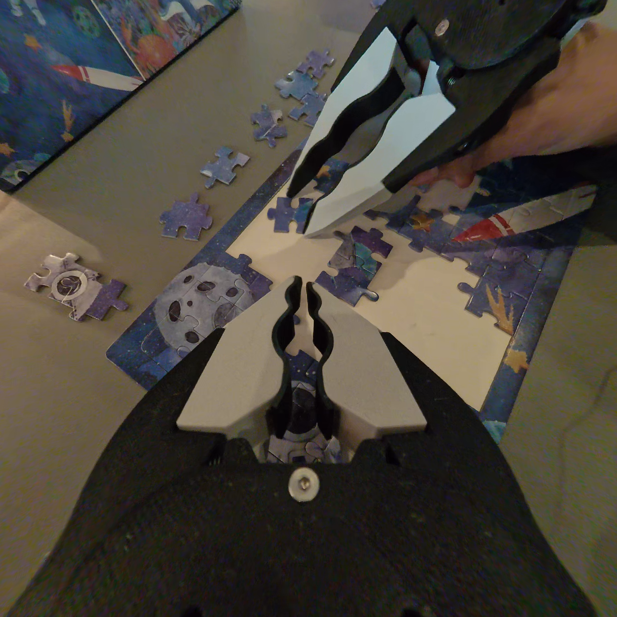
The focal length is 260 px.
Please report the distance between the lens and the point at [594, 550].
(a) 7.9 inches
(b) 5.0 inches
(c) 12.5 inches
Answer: b
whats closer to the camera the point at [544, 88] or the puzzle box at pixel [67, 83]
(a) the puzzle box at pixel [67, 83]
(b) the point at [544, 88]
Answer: b
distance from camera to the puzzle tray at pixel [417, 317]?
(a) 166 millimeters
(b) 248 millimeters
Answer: a
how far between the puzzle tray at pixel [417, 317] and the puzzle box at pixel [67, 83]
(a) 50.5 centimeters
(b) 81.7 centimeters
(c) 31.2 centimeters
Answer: c
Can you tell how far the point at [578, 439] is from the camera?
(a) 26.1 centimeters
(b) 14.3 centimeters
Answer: b
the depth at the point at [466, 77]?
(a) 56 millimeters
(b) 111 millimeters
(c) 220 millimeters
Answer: b
